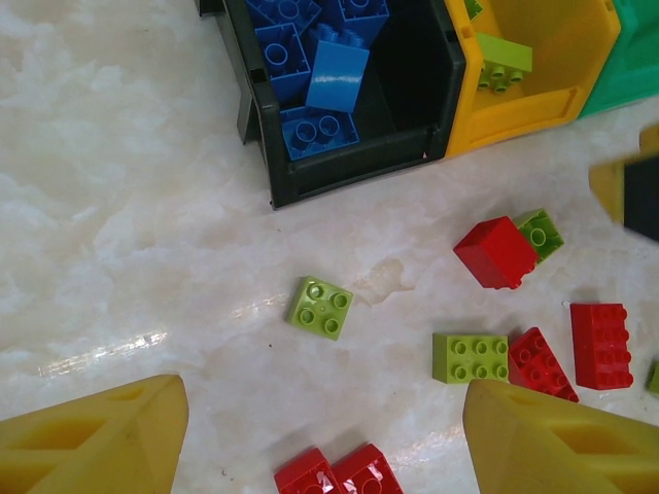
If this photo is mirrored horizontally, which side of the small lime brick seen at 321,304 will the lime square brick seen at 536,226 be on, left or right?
Left
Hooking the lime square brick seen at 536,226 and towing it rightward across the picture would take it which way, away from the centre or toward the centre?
Away from the centre
